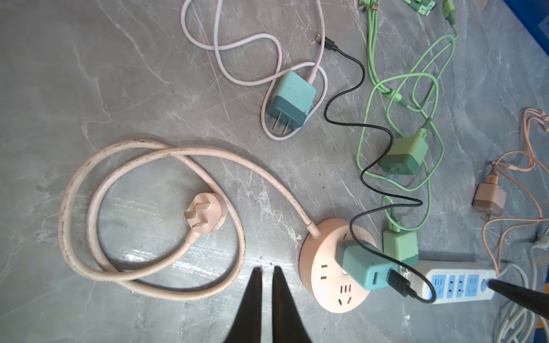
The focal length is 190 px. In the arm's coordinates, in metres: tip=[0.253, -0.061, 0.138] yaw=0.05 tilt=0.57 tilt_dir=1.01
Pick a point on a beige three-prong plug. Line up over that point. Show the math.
Beige three-prong plug: pixel (205, 213)
Going straight down, the gripper lands at: (231, 218)
Offset right in the picture ≈ -0.027 m
Offset up in the picture ≈ 0.009 m
Picture right, in the arm's axes = (cos(yaw), sin(yaw)) = (cos(0.05), sin(0.05)) = (0.999, 0.050)
Picture up, in the arm's axes = (-sin(yaw), cos(yaw)) = (-0.050, 0.999)
Move = offset right × picture right + offset up × picture up = -0.027 × (0.999, 0.050) + 0.009 × (-0.050, 0.999) = (-0.027, 0.008) m
Target = tip + move = (0.253, -0.061) + (-0.027, 0.008) = (0.226, -0.053) m
Distance to move = √((-0.027)² + 0.008²) = 0.028 m
Already lined up (within 0.02 m)? 0.028 ≥ 0.02, so no
